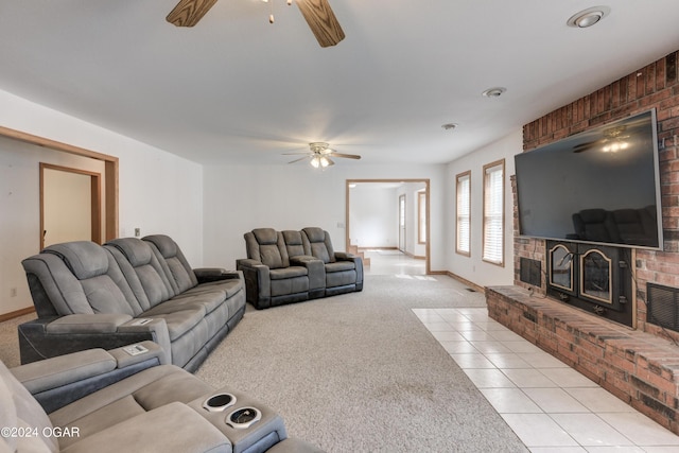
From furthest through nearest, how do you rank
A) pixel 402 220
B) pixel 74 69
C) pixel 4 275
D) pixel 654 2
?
pixel 402 220, pixel 4 275, pixel 74 69, pixel 654 2

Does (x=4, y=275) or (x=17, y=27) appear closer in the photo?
(x=17, y=27)

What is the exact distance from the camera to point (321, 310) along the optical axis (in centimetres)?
433

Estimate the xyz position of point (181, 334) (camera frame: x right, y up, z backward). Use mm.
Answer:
(-1122, -771, -2289)

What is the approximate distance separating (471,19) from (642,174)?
1.69m

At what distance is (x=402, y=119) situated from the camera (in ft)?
12.2

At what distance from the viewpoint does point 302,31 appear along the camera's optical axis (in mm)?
1976

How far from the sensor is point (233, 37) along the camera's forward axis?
2.03m

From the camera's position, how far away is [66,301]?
2180mm

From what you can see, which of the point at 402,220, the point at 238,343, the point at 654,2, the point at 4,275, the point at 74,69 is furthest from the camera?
the point at 402,220

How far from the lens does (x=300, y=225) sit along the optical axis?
22.5 feet

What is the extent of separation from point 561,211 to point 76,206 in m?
6.83

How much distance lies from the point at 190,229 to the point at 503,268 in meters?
5.53

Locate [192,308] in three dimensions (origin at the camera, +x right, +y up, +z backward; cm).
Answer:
(-120, -67, -262)

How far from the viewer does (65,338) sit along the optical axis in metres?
1.99

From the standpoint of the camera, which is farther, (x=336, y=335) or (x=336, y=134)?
(x=336, y=134)

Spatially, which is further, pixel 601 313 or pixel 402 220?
pixel 402 220

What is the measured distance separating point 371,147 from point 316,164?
992mm

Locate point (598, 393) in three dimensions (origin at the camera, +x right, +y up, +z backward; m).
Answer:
(1.82, -1.17, -2.25)

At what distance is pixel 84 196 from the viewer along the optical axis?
5379 mm

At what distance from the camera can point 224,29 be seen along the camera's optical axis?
1944mm

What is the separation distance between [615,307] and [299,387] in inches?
103

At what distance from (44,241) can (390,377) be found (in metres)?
5.05
